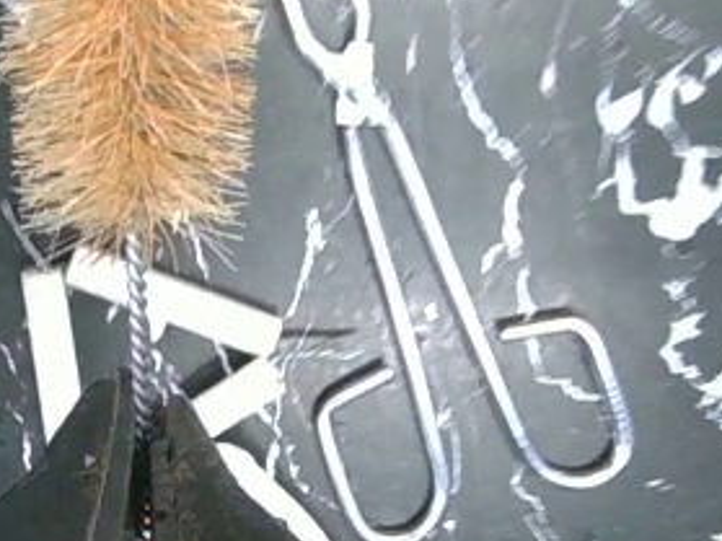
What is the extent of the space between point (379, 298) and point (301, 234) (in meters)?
0.026

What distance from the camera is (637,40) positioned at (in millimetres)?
282

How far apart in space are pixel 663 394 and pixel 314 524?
96 mm

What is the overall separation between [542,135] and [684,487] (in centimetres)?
10.2

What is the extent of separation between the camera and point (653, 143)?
288mm

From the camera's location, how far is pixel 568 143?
28.6cm

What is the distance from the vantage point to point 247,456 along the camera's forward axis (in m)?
0.282

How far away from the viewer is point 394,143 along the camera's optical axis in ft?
0.906

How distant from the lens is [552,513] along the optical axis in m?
0.308

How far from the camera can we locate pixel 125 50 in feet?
0.393

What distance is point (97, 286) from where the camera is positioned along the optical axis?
272mm

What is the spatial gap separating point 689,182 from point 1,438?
185 mm

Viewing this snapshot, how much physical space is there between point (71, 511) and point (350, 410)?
0.652 ft

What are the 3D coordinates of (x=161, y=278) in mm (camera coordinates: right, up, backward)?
(-49, -2, -273)

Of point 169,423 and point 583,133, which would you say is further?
point 583,133

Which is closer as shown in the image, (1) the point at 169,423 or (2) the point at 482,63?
(1) the point at 169,423

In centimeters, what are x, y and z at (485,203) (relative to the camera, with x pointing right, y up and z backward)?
(2.9, 1.7, -28.6)

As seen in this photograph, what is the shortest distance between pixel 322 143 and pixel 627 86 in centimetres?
7.4

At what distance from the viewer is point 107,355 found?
27.9 cm

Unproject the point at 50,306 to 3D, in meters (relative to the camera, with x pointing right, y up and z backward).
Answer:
(-0.077, -0.009, -0.270)
